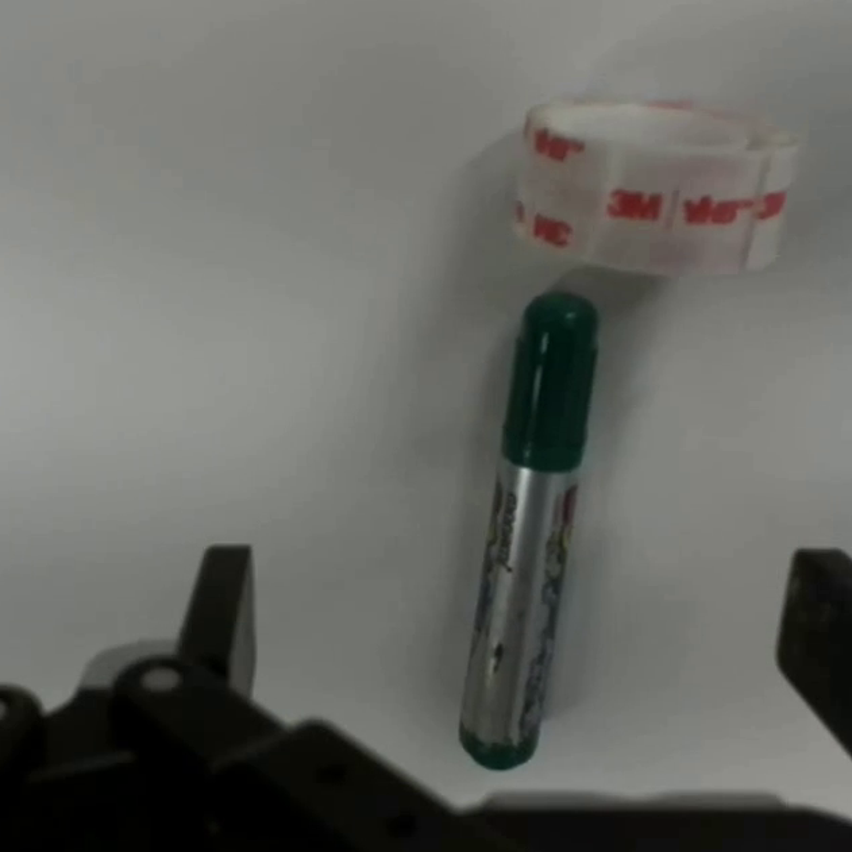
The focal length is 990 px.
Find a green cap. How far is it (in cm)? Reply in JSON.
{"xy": [558, 323], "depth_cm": 19.2}
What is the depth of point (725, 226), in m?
0.155
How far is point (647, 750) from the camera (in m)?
0.270
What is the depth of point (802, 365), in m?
0.210
